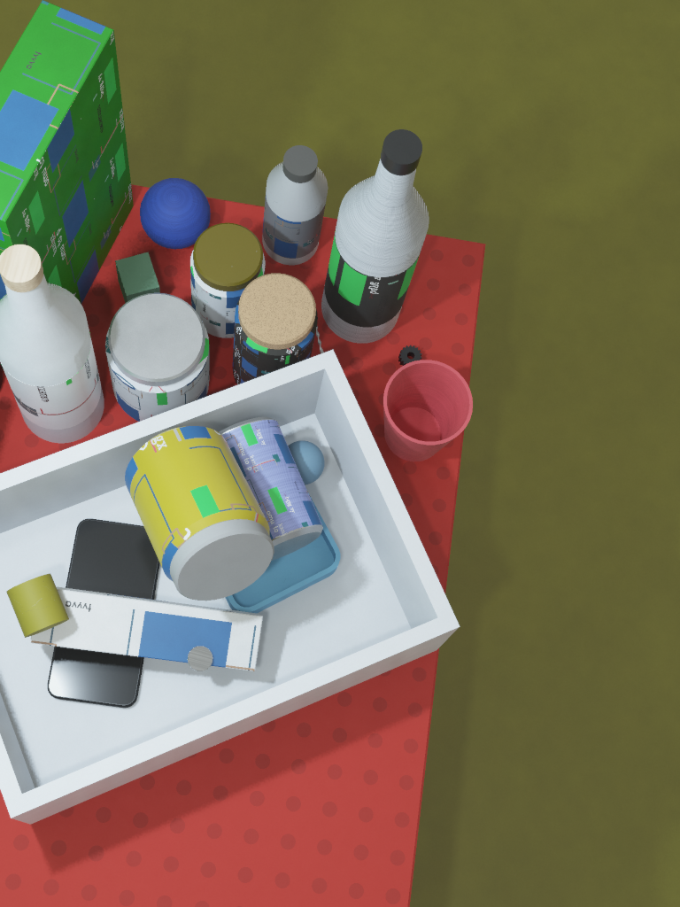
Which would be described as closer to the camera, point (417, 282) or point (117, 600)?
point (117, 600)

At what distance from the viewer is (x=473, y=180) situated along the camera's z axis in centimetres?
210.5

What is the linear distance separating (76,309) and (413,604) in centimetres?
37.9

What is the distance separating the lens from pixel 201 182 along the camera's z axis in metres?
2.061

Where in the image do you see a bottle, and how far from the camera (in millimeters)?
(47,351), 1050 millimeters

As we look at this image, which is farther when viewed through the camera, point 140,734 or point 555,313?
point 555,313

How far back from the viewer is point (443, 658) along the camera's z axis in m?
1.876

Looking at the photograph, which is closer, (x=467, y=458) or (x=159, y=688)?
(x=159, y=688)

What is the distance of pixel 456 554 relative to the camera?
6.305 feet

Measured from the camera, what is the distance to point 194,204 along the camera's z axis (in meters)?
1.258

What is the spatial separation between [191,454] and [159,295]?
175 millimetres

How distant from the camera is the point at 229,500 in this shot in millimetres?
1043

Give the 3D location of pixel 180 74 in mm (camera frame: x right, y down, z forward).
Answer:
(-250, -591, 2113)

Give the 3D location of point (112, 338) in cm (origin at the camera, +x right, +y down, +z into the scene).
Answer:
(-19.3, -9.8, 115.2)

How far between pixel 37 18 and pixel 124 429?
0.330 metres

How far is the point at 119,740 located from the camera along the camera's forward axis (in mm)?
1163

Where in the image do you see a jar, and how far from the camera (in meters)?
(223, 274), 1.175 meters

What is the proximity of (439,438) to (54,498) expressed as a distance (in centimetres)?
35.9

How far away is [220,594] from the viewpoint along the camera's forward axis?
107.6cm
